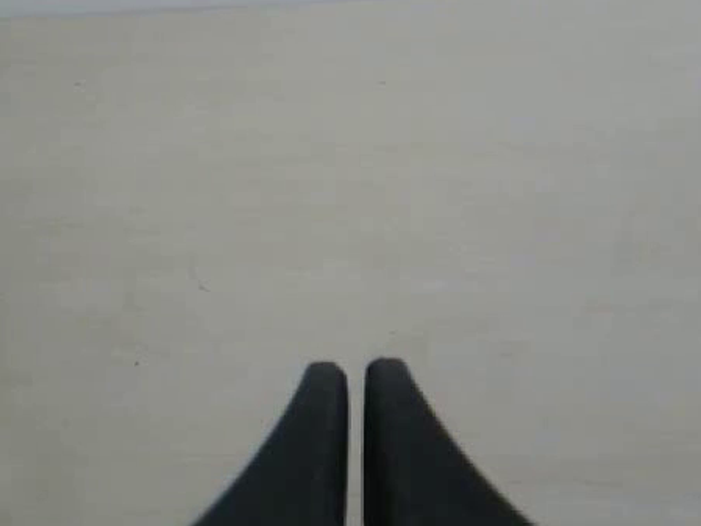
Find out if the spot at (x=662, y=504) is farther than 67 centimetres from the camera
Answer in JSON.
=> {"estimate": false}
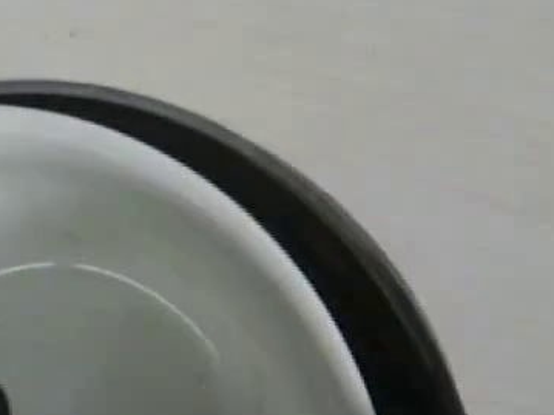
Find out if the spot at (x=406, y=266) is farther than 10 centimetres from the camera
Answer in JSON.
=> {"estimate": true}
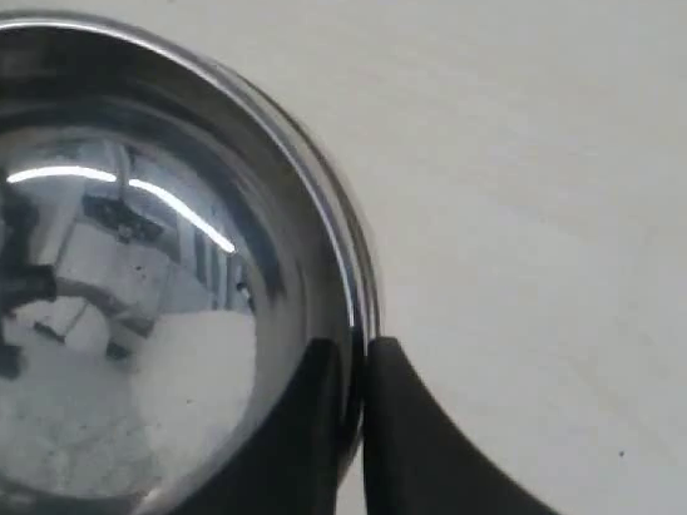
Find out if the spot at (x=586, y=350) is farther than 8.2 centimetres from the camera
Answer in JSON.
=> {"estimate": true}
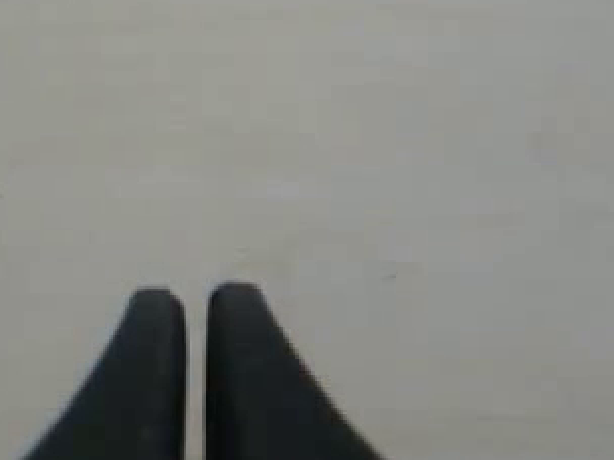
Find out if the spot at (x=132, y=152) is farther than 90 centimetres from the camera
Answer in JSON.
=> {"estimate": false}
